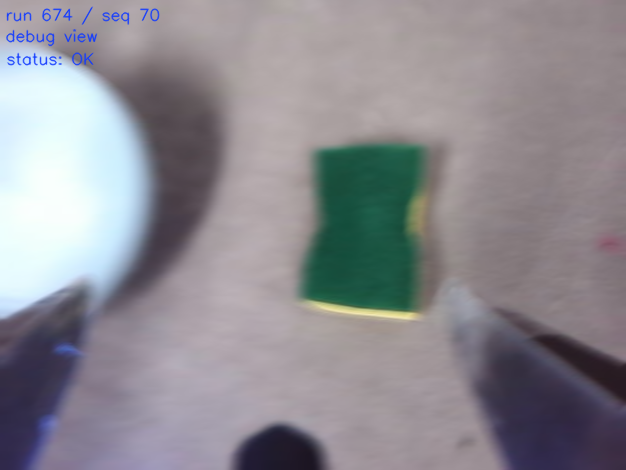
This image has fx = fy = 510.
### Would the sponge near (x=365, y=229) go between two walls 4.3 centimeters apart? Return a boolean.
false

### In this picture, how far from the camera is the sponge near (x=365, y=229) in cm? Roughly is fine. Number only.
30

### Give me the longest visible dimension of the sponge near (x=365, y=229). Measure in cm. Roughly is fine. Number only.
10

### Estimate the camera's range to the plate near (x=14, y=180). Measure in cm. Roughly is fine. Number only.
40

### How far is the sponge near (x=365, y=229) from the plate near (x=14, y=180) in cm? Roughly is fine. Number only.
28

